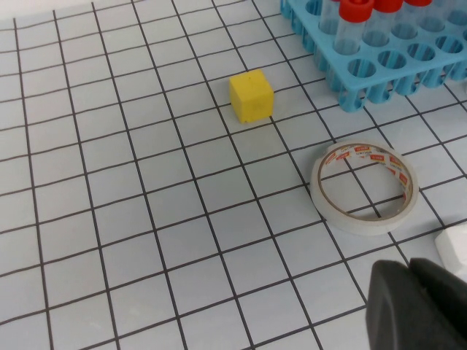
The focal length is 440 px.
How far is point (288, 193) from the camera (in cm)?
41.8
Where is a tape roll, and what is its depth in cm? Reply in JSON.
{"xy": [383, 154], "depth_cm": 42.1}
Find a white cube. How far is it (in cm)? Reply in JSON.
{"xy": [451, 242], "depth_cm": 36.6}
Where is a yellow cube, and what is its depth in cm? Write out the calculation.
Pixel: (252, 94)
Opposite edges: (245, 73), (259, 119)
Span in pixels = √((259 - 245)² + (119 - 73)²) = 48 px
True span ≈ 4.9 cm
Distance from the camera = focal length · true span / span in pixels = 440 · 4.9 / 48 = 44.9 cm
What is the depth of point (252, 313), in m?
0.354
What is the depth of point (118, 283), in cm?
37.1
